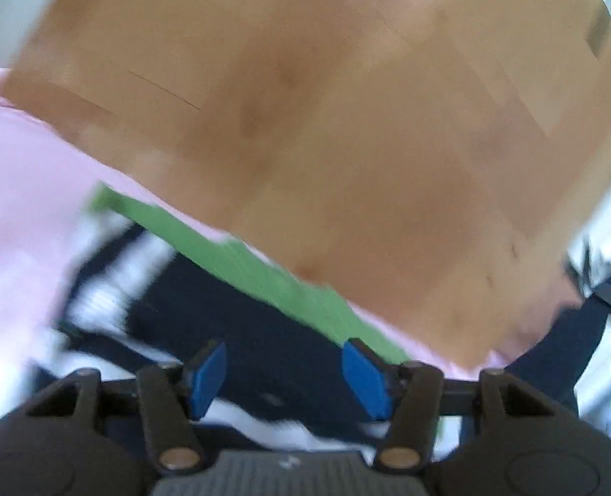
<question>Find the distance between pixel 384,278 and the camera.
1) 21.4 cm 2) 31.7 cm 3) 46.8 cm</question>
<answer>3) 46.8 cm</answer>
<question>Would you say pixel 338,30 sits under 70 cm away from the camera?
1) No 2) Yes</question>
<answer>2) Yes</answer>
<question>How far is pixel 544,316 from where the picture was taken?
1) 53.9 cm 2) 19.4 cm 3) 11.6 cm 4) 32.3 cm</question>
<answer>1) 53.9 cm</answer>
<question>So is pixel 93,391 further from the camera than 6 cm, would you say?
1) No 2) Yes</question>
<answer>2) Yes</answer>
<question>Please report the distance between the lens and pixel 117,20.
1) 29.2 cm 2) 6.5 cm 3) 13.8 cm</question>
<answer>1) 29.2 cm</answer>
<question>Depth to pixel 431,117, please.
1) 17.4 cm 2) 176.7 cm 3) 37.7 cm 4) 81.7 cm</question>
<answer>3) 37.7 cm</answer>
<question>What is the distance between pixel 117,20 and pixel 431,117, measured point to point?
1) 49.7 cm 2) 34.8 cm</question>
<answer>2) 34.8 cm</answer>
